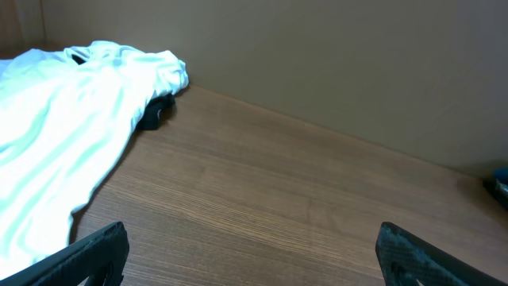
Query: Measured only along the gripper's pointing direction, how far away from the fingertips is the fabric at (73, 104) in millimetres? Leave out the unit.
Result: 283
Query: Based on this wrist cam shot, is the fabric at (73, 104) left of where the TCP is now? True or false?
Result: True
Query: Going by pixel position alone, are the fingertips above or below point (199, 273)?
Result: Above
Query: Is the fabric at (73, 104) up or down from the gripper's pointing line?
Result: down
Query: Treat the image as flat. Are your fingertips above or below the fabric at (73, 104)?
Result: Below
